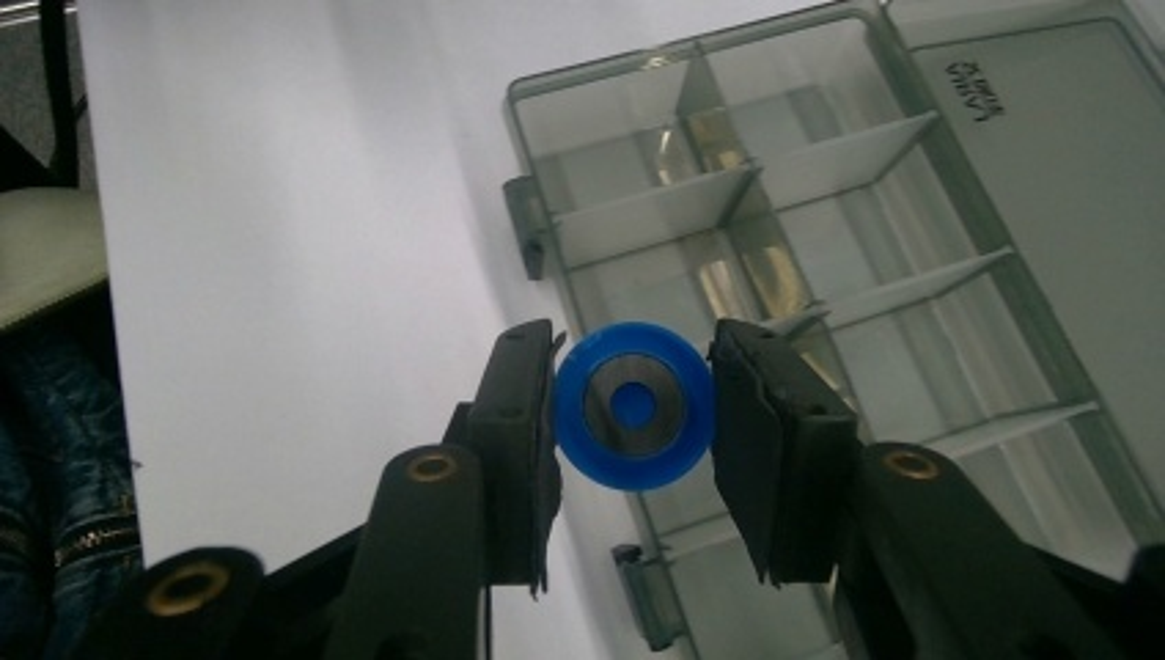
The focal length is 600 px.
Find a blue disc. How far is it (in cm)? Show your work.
Pixel: (627, 471)
Edge pixels: (633, 323), (633, 488)
Apparent size = 488 - 323 = 165 px
Physical size ≈ 2.4 cm
Distance from the camera = focal length · physical size / apparent size = 600 · 2.4 / 165 = 8.7 cm
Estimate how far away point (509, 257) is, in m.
0.214
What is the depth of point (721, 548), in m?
0.187
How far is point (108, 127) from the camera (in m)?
0.224
